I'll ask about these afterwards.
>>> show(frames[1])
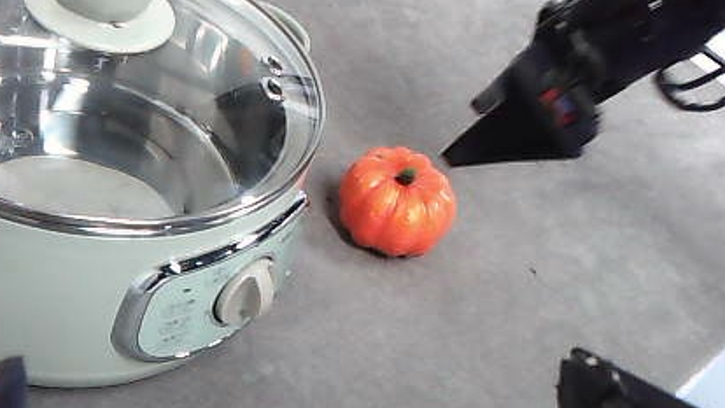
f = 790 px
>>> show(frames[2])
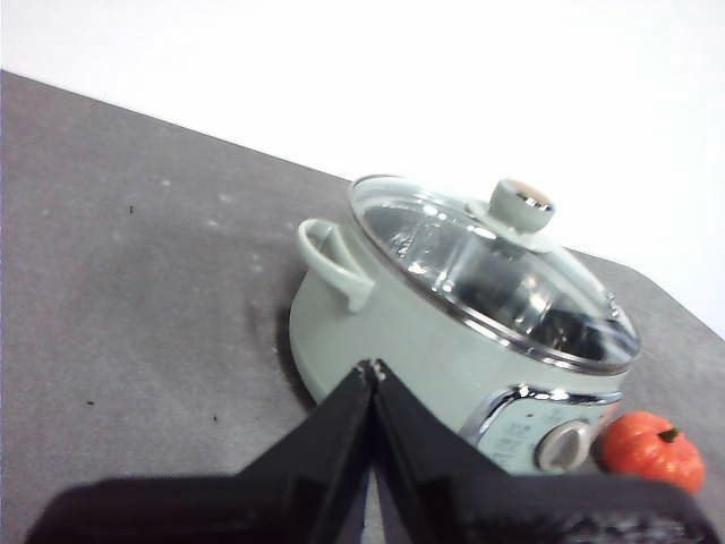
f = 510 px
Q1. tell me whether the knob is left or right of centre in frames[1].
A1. left

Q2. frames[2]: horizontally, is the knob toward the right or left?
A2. right

